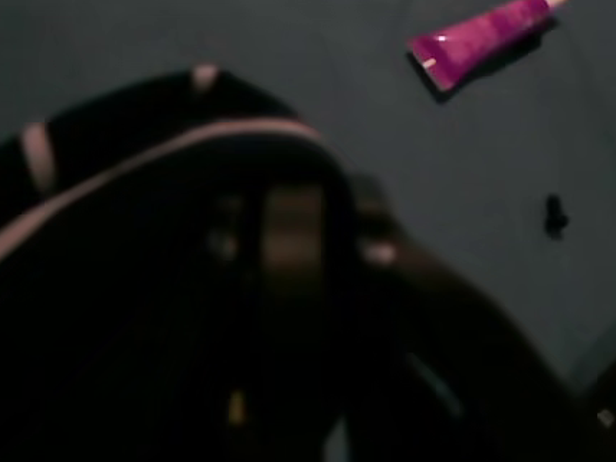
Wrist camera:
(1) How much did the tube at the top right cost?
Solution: Can't tell from the photo
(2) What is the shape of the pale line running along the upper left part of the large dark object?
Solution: A curved arc
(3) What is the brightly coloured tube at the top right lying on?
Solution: It is lying on a dark grey surface.
(4) Is the gap between the camera and point (605, 104) smaller than 52 centimetres? Yes or no?
Solution: yes
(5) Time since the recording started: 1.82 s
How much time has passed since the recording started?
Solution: 1.82 s have passed since the recording started.
